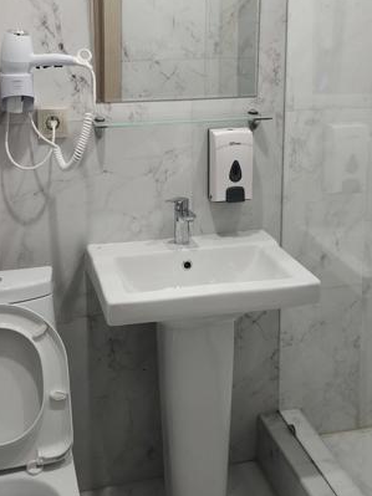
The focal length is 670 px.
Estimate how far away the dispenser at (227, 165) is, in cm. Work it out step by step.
Endpoints: (230, 127), (230, 203)
True span ≈ 22.7 cm
Apparent span = 203 − 127 = 76 px
Distance from the camera = focal length × true span / apparent span = 670 × 22.7 / 76 = 200.1 cm
